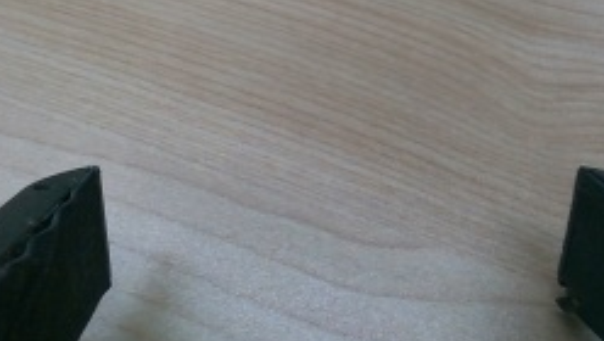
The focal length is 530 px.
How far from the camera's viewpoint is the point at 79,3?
0.141 meters

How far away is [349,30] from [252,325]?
7.5cm

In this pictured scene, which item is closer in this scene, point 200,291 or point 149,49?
point 200,291

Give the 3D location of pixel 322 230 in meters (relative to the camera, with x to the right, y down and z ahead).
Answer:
(0.004, 0.012, 0.111)

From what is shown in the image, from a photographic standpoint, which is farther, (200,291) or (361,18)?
(361,18)

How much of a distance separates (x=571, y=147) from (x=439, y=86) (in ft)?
0.103

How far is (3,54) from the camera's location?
0.441 ft

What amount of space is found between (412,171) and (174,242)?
0.053 m

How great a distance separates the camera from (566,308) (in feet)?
0.335

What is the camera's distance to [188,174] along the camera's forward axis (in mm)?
118

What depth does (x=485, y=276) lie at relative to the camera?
0.348ft

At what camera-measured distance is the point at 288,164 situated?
0.387 ft

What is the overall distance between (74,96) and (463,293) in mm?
100

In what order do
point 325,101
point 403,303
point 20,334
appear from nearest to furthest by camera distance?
point 20,334
point 403,303
point 325,101

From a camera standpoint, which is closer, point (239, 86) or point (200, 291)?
point (200, 291)

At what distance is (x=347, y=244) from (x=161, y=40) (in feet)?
0.233

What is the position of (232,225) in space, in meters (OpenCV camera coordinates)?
(-0.015, 0.012, 0.112)

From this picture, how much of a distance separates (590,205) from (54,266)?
7.8 cm

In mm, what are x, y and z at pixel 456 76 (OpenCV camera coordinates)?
(37, -22, 126)

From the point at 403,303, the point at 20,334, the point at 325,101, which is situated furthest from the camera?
the point at 325,101

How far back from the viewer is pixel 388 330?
102 millimetres

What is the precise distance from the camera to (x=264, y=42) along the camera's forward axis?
13.2cm

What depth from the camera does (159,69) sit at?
0.130 metres
